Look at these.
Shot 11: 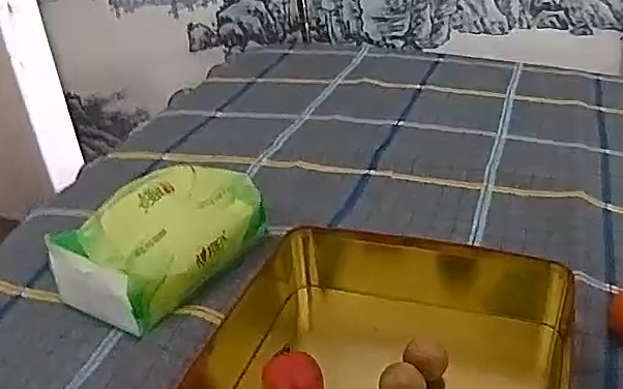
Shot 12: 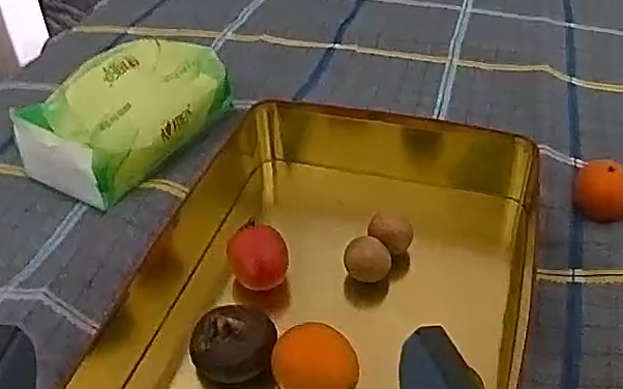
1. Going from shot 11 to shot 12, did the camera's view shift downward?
yes
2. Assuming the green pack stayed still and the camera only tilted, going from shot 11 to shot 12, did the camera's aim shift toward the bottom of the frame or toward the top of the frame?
toward the bottom of the frame
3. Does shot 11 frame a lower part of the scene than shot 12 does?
no
